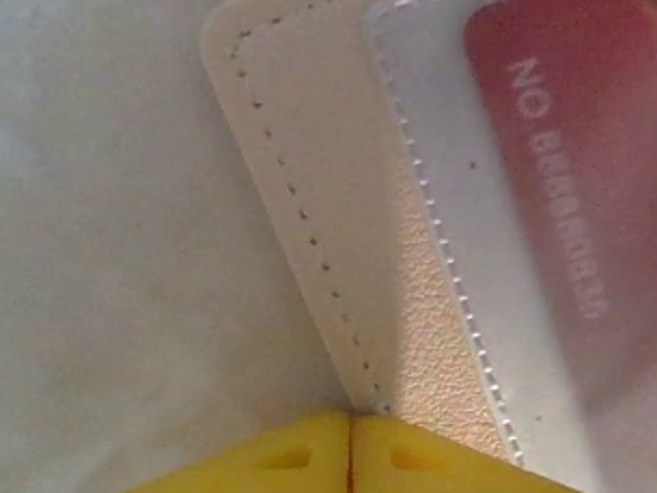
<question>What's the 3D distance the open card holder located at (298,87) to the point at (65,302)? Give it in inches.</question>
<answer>approx. 1.3 in</answer>
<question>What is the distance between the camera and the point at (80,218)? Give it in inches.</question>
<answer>approx. 3.4 in</answer>
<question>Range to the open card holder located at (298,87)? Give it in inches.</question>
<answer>approx. 3.2 in</answer>
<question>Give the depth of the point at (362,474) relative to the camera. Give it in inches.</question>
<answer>approx. 3.1 in</answer>
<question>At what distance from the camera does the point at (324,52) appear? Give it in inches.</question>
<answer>approx. 3.2 in</answer>
